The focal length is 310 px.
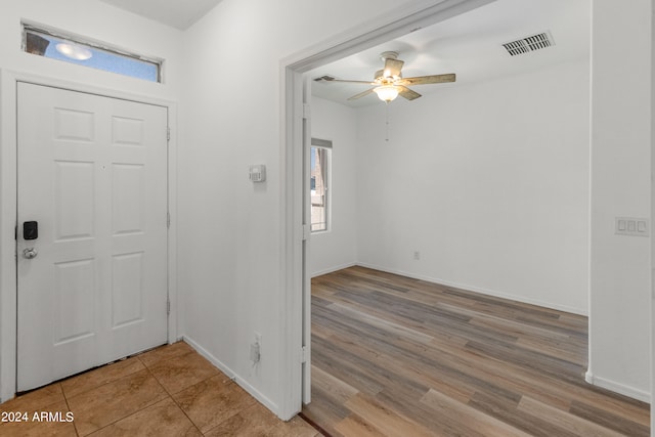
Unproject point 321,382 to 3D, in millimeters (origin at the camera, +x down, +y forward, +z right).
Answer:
(1212, 2307, -42)

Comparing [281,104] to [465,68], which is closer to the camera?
[281,104]

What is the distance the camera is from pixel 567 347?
2824mm

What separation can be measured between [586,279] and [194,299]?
423 centimetres

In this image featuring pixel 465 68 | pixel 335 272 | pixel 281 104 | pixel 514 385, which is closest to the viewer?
pixel 281 104

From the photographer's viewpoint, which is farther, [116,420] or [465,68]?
[465,68]

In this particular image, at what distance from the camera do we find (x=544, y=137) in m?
3.75

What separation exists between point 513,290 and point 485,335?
135 centimetres

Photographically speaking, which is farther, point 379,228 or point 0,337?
point 379,228

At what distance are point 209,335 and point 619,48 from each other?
3617 mm

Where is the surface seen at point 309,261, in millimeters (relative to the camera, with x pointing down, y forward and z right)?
(274, 1989, -114)

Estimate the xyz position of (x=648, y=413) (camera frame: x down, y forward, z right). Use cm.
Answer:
(123, 196, 202)

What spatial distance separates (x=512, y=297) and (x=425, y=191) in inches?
73.9

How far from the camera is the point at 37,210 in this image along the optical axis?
215 cm

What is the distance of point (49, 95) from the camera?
2166mm

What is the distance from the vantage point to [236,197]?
225 centimetres

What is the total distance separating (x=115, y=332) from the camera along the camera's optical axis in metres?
2.52

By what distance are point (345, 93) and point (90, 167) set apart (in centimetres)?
353

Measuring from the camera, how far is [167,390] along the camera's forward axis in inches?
85.6

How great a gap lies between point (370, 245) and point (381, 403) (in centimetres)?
370

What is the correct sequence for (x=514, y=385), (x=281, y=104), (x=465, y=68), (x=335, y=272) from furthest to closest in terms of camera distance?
(x=335, y=272) → (x=465, y=68) → (x=514, y=385) → (x=281, y=104)

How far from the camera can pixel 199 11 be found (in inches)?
96.3

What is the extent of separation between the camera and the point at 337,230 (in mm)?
5512
